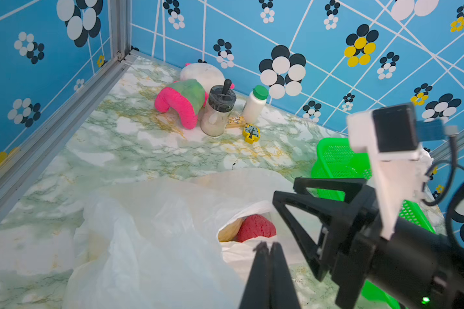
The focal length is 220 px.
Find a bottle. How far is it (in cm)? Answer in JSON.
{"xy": [255, 103], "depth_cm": 58.8}
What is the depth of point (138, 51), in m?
0.660
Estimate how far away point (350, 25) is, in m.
0.601
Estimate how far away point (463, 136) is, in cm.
83.8
